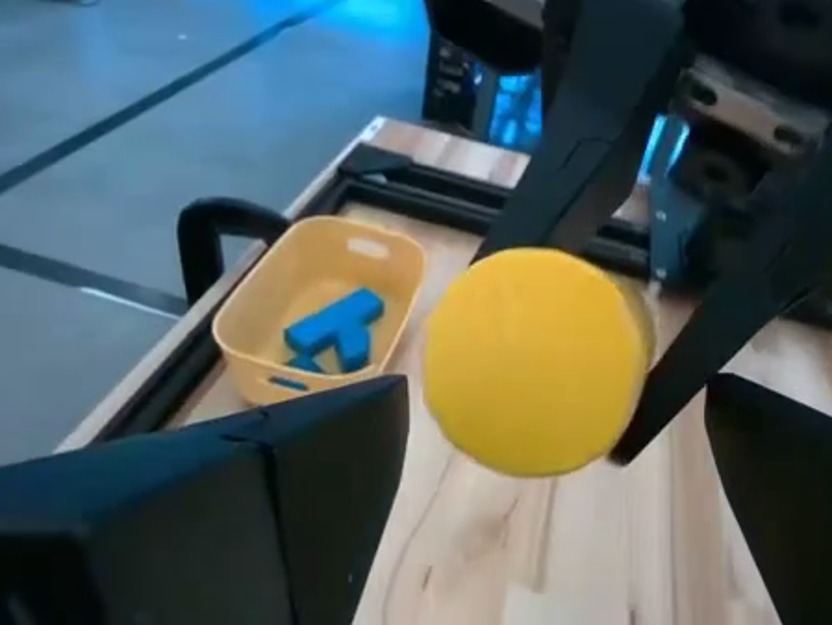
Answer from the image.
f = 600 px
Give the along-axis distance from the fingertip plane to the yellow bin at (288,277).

About 32.6cm.

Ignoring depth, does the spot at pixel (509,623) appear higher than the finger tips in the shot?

No.

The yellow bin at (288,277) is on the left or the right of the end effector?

Left.

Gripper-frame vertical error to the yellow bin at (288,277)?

8.3cm down.

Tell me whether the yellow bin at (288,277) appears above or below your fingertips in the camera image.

Above.

